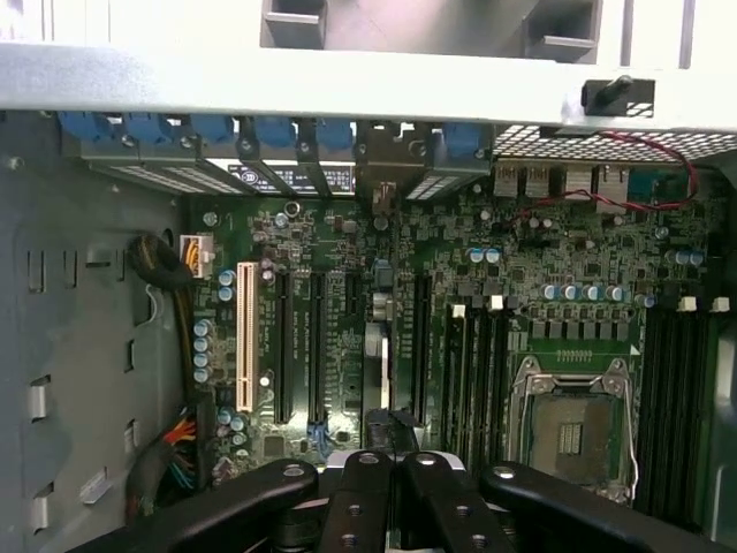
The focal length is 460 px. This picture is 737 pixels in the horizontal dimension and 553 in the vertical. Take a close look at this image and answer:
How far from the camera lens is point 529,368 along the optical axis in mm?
275

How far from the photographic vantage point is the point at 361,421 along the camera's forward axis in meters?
0.274

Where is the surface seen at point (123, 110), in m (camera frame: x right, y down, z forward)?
(-0.063, -0.045, 0.117)

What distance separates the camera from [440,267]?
271 mm

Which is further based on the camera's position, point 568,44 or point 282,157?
point 568,44

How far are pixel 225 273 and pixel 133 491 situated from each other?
11.8 cm

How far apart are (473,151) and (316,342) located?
15.6cm

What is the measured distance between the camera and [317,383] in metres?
0.272

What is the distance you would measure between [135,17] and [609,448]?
395mm

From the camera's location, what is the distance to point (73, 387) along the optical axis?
0.168m

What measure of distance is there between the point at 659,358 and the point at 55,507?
31.6 centimetres

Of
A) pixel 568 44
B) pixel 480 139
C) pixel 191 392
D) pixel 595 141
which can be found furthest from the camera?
pixel 191 392

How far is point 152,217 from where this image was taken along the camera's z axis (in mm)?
229

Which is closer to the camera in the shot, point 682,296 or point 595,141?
point 595,141

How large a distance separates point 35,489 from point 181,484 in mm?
106

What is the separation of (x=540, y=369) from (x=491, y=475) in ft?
0.634

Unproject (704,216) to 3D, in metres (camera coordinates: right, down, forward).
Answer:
(0.206, -0.040, 0.274)

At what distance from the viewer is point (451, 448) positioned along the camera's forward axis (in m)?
0.275

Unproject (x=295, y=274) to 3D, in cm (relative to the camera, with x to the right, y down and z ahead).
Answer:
(-4.3, -0.4, 26.9)

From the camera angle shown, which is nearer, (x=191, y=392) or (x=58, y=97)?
(x=58, y=97)

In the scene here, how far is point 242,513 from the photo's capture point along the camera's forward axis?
0.086 metres

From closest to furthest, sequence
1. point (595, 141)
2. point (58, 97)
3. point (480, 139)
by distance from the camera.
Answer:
point (58, 97) → point (480, 139) → point (595, 141)

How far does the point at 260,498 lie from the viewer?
0.089m
